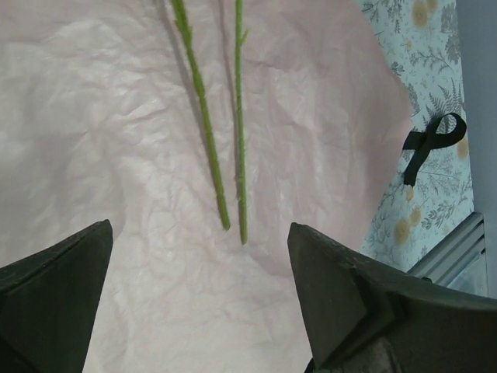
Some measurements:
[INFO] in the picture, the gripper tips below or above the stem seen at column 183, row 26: below
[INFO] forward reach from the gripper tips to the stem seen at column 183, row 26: 17.4 cm
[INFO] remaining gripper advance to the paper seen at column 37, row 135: 8.6 cm
